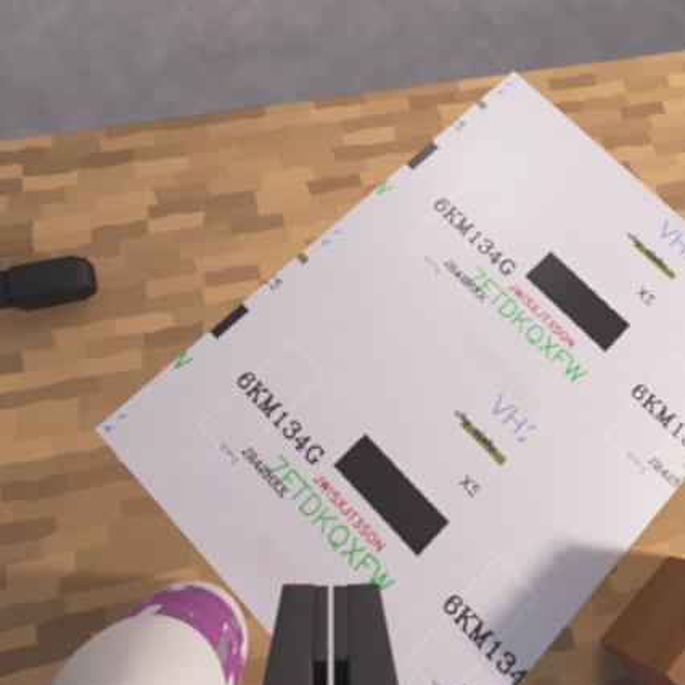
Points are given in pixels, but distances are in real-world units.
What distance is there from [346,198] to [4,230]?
6.84 inches

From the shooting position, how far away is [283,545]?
0.280 metres

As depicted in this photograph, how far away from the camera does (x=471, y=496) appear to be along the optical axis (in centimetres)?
29.0

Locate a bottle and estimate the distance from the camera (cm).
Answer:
(150, 680), 16.9 cm

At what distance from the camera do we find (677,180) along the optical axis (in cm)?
33.6

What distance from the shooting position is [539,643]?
277mm

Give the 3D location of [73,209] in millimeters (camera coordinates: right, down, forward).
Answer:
(-138, -68, 310)

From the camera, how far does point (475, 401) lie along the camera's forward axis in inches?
11.82

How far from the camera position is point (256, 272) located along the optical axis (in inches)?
12.14

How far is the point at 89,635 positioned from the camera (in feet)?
0.877

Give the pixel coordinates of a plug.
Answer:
[41, 283]

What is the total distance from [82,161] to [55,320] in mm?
86

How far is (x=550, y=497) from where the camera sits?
29.2 centimetres

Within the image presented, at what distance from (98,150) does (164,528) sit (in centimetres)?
19.5

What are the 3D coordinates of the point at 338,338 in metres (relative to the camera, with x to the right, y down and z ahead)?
(-0.002, -0.002, 0.303)
